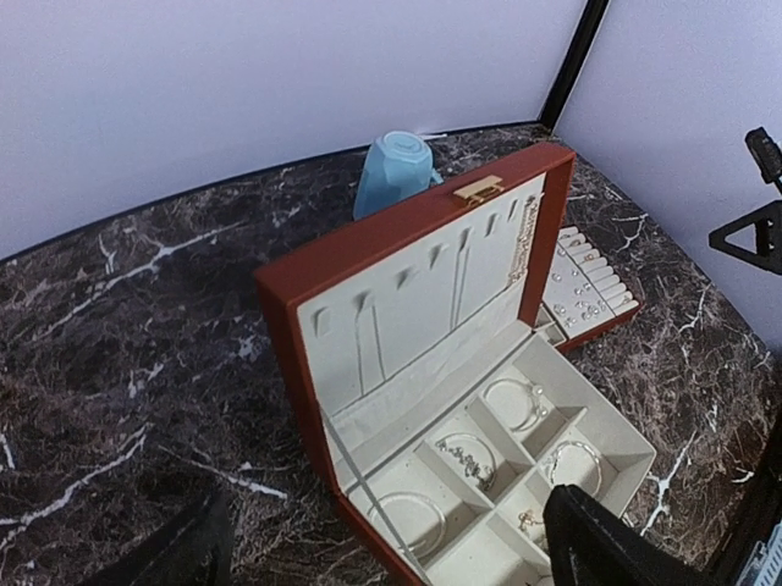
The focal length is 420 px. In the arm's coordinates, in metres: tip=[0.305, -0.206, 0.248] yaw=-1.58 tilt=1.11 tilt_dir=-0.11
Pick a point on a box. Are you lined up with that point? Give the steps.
Box: at (444, 418)
Where the gripper would land if lowered vertically: (328, 559)
Error right in the picture ~ 0.077 m
Error up in the picture ~ 0.102 m
Picture right, in the arm's axes = (cos(yaw), sin(yaw)) = (cos(-1.58), sin(-1.58)) = (-0.009, -1.000)
Picture up, in the arm's axes = (-sin(yaw), cos(yaw)) = (1.000, -0.009)
Move = error right * picture right + error up * picture up = 0.077 * (-0.009, -1.000) + 0.102 * (1.000, -0.009) = (0.101, -0.078) m
Goal = tip + move = (0.305, -0.206) + (0.101, -0.078) = (0.406, -0.284) m
Distance to move = sqrt(0.101**2 + (-0.078)**2) = 0.128 m
Lined up (within 0.02 m)? 0.128 >= 0.02, so no
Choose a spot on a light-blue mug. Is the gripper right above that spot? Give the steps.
Light-blue mug: at (397, 171)
Where the gripper would land if lowered vertically: (328, 559)
Error right in the picture ~ 0.042 m
Error up in the picture ~ 0.348 m
Picture right, in the arm's axes = (cos(yaw), sin(yaw)) = (cos(-1.58), sin(-1.58)) = (-0.009, -1.000)
Picture up, in the arm's axes = (-sin(yaw), cos(yaw)) = (1.000, -0.009)
Move = error right * picture right + error up * picture up = 0.042 * (-0.009, -1.000) + 0.348 * (1.000, -0.009) = (0.348, -0.045) m
Goal = tip + move = (0.305, -0.206) + (0.348, -0.045) = (0.653, -0.251) m
Distance to move = sqrt(0.348**2 + (-0.045)**2) = 0.351 m
Lined up (within 0.02 m)? 0.351 >= 0.02, so no
